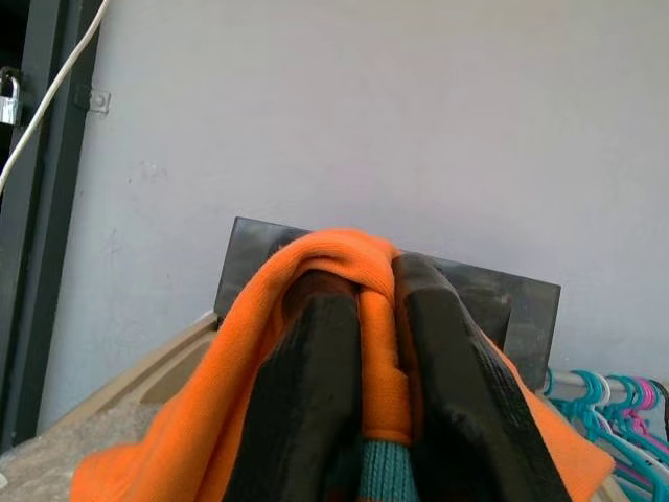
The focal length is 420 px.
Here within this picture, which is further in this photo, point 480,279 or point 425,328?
point 480,279

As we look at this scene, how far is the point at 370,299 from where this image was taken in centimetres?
7.9

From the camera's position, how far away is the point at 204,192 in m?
0.751

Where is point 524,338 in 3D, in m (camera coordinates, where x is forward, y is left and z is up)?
(0.525, -0.233, -0.115)

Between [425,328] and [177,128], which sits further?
[177,128]

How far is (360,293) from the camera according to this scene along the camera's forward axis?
0.082 metres

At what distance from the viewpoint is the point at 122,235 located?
76.2cm

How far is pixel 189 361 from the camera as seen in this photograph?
490 millimetres

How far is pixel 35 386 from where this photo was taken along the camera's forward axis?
2.512ft

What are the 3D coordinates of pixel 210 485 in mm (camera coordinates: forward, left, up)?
(75, 22, -43)

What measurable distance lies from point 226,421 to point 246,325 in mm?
18

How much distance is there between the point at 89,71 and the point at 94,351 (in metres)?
0.502

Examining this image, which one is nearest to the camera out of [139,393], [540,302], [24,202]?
[139,393]

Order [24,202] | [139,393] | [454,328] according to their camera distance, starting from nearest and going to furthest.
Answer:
[454,328] < [139,393] < [24,202]

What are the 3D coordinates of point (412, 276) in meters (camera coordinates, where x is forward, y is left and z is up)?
(0.082, -0.015, -0.006)

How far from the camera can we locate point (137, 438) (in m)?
0.294

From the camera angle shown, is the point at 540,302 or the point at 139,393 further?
the point at 540,302

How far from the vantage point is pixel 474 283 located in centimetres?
53.7

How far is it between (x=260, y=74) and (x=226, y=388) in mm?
742

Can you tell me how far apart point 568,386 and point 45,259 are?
0.854m

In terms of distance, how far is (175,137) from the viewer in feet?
2.462

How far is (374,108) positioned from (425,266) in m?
0.684

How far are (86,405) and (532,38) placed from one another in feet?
2.833
